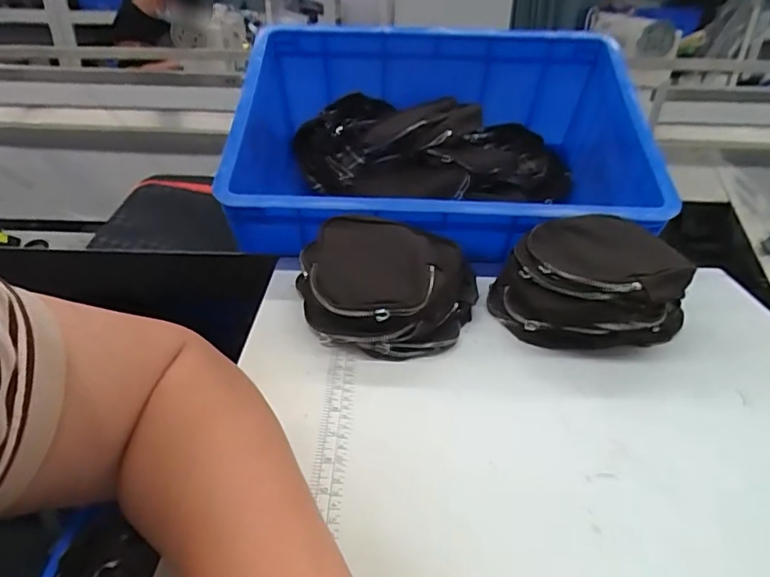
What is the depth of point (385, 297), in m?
0.477
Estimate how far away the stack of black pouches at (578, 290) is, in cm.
51.0
